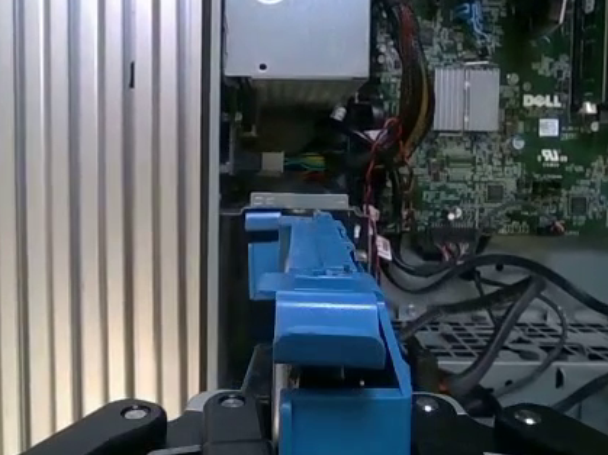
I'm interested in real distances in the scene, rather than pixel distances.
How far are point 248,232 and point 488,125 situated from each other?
0.21 metres

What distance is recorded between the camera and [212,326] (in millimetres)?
249

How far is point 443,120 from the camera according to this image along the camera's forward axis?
38.8 cm

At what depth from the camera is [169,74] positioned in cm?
40.5

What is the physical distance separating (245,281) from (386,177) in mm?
128

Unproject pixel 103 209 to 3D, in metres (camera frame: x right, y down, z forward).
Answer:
(-0.145, -0.013, 0.409)

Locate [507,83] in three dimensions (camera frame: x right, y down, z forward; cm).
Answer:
(13.8, -9.8, 39.2)

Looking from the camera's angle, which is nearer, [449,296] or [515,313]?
[515,313]

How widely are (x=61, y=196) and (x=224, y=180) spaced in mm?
197

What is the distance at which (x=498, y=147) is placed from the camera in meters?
0.40

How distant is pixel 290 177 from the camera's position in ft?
1.05

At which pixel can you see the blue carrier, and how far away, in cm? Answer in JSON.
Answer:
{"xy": [333, 323], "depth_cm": 11.2}

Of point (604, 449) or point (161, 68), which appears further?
point (161, 68)

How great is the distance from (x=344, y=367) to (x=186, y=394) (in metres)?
0.34

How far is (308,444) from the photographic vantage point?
0.11 m

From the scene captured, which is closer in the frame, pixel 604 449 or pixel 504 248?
pixel 604 449

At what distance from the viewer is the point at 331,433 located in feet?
0.35

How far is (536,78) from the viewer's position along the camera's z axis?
0.39m
